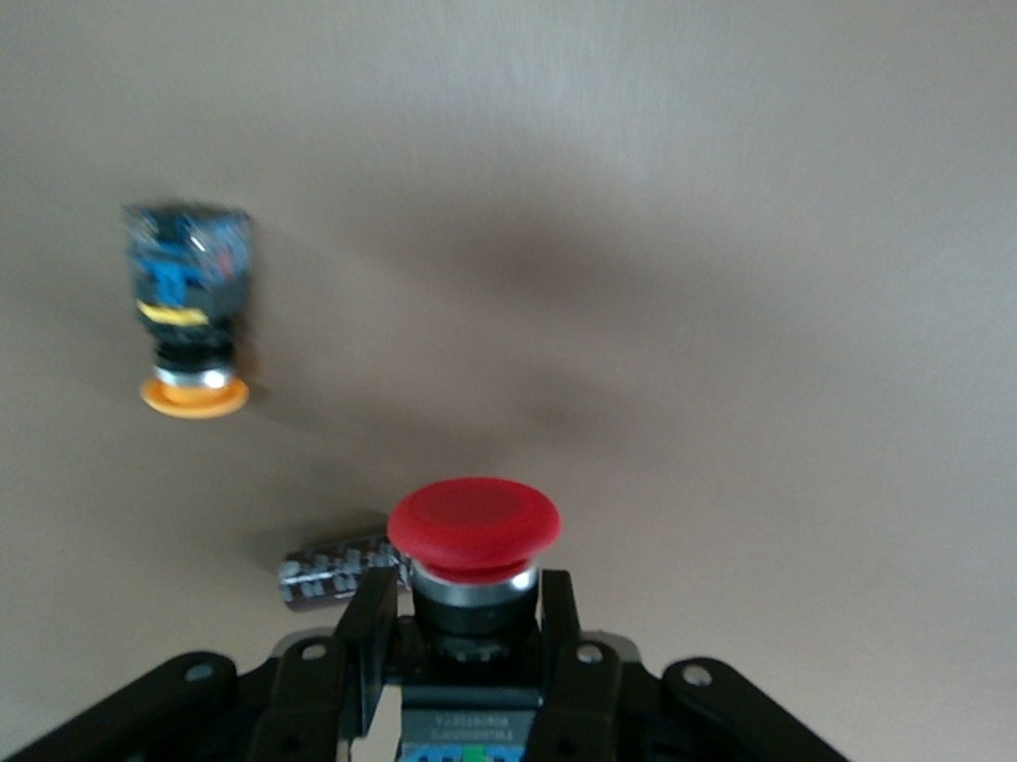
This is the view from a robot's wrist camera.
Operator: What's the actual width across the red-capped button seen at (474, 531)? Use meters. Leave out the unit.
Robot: 0.038
